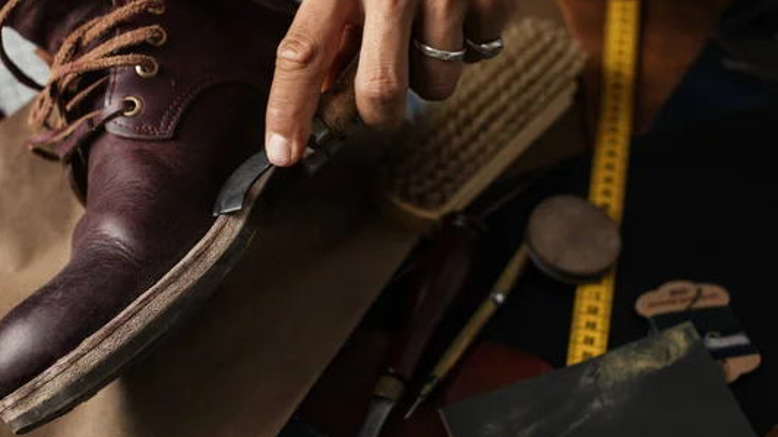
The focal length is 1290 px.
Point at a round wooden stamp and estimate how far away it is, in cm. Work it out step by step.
Pixel: (572, 238)
Opposite edges: (530, 218), (616, 260)
Size in pixels = sqrt((616 - 530)**2 + (260 - 218)**2) = 96 px
Real size ~ 6.0 cm
Distance from the camera = focal length * real size / size in pixels = 1290 * 6.0 / 96 = 80.6 cm
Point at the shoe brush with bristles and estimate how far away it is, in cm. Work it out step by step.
Pixel: (480, 124)
Opposite edges: (389, 215), (569, 37)
Size in pixels = sqrt((569 - 389)**2 + (215 - 37)**2) = 253 px
Real size ~ 16.4 cm
Distance from the camera = focal length * real size / size in pixels = 1290 * 16.4 / 253 = 83.6 cm
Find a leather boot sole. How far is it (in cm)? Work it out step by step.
Pixel: (133, 326)
Opposite edges: (13, 431), (271, 174)
Size in pixels = sqrt((271 - 13)**2 + (431 - 174)**2) = 364 px
Real size ~ 18.3 cm
Distance from the camera = focal length * real size / size in pixels = 1290 * 18.3 / 364 = 64.9 cm
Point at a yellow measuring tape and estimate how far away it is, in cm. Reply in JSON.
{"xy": [609, 171], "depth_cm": 85.6}
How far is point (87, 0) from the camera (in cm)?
73.0
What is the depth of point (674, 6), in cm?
96.5
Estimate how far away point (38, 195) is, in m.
0.79
